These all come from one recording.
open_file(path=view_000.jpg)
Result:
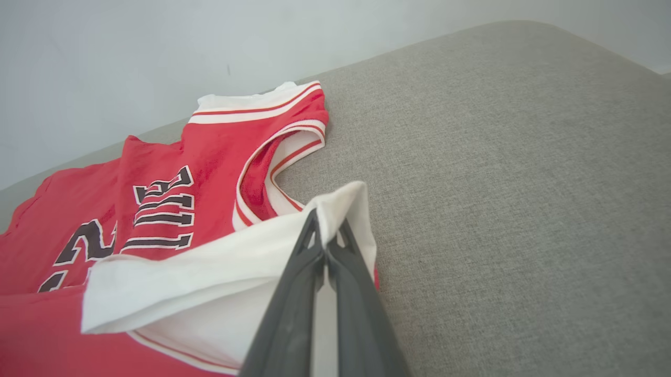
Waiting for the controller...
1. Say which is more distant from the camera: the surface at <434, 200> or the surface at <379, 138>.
the surface at <379, 138>
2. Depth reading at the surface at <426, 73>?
0.269 metres
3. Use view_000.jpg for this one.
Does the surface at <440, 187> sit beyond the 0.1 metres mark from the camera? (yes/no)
yes
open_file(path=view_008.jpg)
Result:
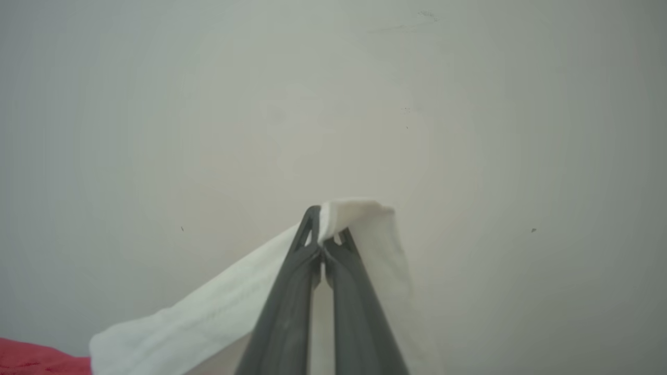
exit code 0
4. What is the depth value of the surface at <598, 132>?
0.318 metres
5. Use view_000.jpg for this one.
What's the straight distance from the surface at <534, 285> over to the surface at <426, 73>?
0.233 metres
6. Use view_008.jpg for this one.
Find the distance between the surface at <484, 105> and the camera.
0.339 metres
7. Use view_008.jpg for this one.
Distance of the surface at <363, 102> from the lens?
0.370 metres
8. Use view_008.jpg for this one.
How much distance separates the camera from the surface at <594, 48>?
0.291 metres
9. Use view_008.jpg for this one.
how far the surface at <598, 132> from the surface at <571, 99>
0.058 metres
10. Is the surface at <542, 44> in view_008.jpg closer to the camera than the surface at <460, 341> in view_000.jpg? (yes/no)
no
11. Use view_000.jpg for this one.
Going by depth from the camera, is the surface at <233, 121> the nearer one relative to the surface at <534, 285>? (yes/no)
no
